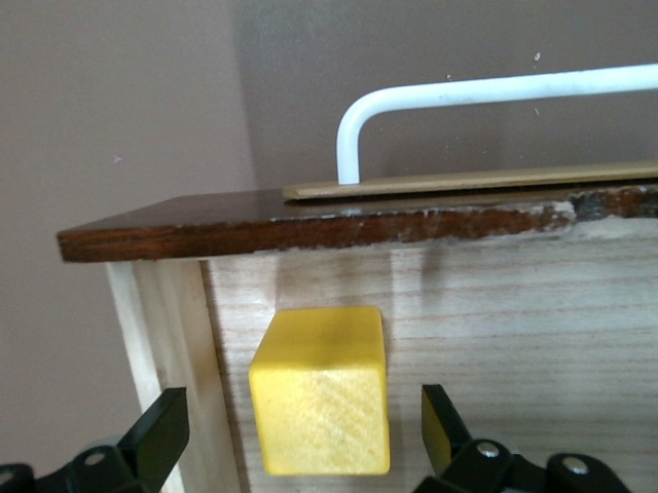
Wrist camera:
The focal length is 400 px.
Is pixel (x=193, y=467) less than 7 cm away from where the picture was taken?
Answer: no
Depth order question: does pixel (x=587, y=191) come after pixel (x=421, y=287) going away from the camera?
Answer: no
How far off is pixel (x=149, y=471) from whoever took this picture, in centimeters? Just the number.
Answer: 11.8
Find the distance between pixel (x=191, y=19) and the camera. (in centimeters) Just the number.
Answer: 25.2
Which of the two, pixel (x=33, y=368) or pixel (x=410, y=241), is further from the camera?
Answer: pixel (x=33, y=368)
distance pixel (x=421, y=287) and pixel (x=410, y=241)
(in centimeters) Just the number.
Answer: 8.9
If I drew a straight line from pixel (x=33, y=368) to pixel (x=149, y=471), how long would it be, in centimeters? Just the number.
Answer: 33.2
